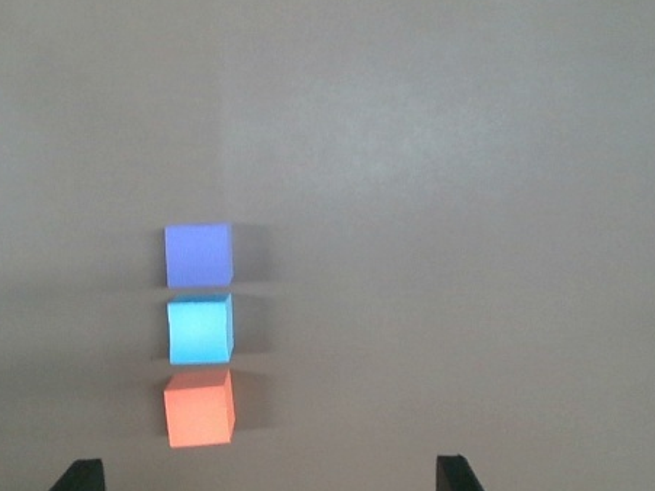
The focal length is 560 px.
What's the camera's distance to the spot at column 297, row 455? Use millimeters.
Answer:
It's roughly 638 millimeters from the lens.
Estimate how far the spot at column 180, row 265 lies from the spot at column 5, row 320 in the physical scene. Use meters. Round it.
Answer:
Somewhere around 0.22 meters.
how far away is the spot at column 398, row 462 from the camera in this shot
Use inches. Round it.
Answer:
I'd estimate 25 inches.
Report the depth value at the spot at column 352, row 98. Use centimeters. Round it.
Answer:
Its depth is about 60 centimeters.
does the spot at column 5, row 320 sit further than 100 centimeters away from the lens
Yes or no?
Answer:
No
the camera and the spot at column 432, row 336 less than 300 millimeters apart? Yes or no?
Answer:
No
